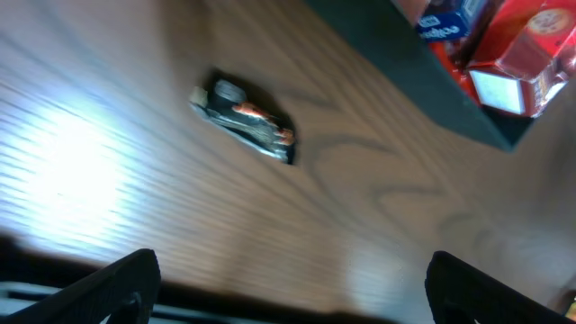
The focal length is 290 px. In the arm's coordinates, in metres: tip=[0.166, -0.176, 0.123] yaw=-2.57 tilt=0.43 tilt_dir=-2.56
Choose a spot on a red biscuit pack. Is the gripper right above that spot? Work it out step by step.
Red biscuit pack: at (520, 67)
Where the gripper would land: (208, 132)
Error right in the image ≈ 0.193 m
Error up in the image ≈ 0.047 m
Image right, in the arm's axes = (cos(yaw), sin(yaw)) = (cos(-2.57), sin(-2.57)) = (-0.841, -0.541)
Image up, in the arm's axes = (-sin(yaw), cos(yaw)) = (0.541, -0.841)
Move = error right * image right + error up * image up = 0.193 * (-0.841, -0.541) + 0.047 * (0.541, -0.841) = (-0.137, -0.144) m
New position = tip + move = (0.166, -0.176) + (-0.137, -0.144) = (0.029, -0.320) m
Distance to move = sqrt((-0.137)^2 + (-0.144)^2) = 0.199 m
Lined up (within 0.02 m)? 0.199 >= 0.02, so no
